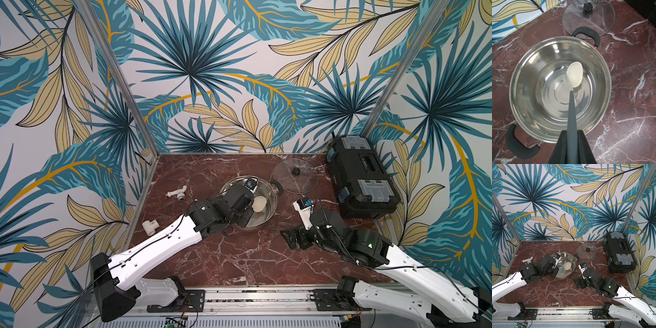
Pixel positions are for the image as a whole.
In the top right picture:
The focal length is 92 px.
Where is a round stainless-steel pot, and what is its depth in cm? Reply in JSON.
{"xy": [526, 87], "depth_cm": 27.7}
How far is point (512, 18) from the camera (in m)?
0.444
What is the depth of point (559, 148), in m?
0.068
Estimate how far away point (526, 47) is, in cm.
42.2
